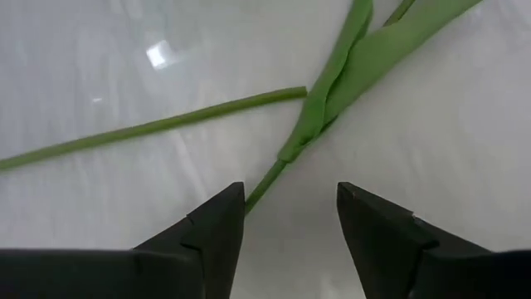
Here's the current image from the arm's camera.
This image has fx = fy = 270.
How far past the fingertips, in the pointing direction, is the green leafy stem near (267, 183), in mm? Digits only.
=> 10
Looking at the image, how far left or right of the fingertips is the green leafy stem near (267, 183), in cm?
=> left: 1.0
